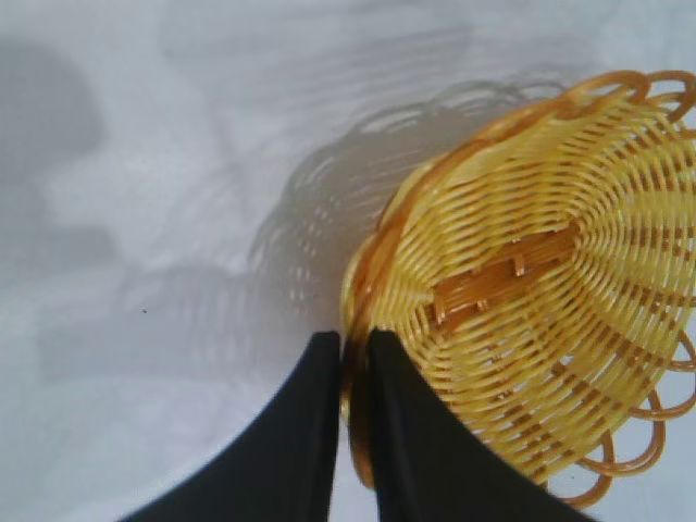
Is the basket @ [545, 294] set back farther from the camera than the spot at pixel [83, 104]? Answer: Yes.
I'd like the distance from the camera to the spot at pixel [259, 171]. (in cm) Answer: 18.4
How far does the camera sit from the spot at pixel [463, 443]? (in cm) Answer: 8.0
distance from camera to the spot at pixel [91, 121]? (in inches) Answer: 6.3
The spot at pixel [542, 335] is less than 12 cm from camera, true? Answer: No.
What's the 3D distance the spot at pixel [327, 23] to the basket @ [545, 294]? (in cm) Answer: 12.0
